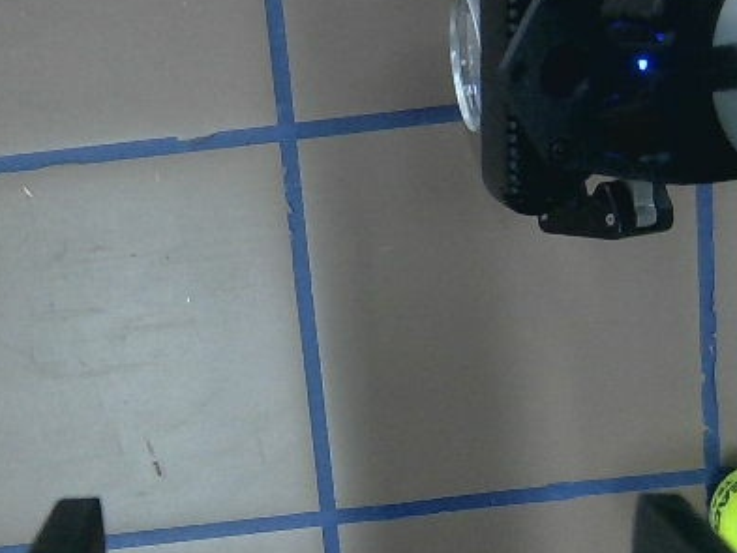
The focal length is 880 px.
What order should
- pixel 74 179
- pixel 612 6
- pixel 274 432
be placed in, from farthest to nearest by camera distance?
pixel 274 432
pixel 74 179
pixel 612 6

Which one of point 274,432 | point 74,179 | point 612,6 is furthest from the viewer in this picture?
point 274,432

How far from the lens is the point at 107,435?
52.6 centimetres

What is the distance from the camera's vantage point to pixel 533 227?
0.528 m

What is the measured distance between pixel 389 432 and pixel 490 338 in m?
0.084

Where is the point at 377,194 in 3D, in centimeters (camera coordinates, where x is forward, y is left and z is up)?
(51.7, -0.5, 4.8)

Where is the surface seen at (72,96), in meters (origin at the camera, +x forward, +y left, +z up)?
(0.495, 0.170, 0.103)

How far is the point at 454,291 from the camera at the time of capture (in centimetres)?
53.0

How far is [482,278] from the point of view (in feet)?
1.738

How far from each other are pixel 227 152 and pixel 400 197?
0.104 m

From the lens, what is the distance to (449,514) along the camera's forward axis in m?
0.551

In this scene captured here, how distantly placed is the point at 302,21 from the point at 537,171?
0.227 meters

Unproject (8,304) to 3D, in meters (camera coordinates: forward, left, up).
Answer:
(0.509, 0.215, -0.017)

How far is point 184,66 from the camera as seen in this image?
498 millimetres

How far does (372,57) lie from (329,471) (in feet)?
0.820

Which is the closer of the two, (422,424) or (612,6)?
(612,6)

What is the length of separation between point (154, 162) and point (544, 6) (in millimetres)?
315

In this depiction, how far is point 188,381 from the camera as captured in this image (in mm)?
525

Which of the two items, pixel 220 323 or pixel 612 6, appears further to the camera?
pixel 220 323

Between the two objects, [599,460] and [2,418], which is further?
[599,460]

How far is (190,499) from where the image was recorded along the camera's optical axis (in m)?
0.537

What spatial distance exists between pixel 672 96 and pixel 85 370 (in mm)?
390

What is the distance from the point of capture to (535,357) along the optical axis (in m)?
0.540
